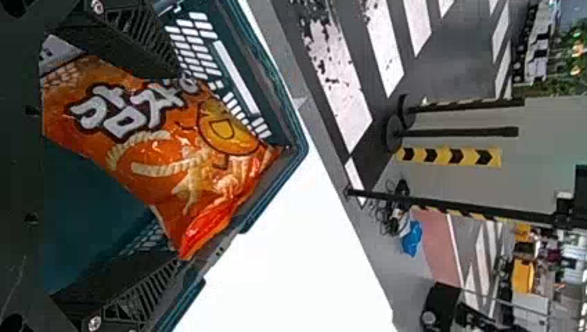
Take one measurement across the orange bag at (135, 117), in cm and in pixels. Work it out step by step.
Actual span ≈ 19.4 cm
Edge pixels: (73, 62), (236, 208)
Span in the image = √((236 - 73)² + (208 - 62)²) = 219 px
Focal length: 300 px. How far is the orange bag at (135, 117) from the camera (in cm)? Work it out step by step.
Depth = focal length × actual span / span in the image = 300 × 19.4 / 219 = 26.6 cm
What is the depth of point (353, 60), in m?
2.097
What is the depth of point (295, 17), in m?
1.635
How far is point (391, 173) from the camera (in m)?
2.648
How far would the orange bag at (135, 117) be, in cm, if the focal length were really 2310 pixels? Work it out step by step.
Depth = focal length × actual span / span in the image = 2310 × 19.4 / 219 = 204.6 cm
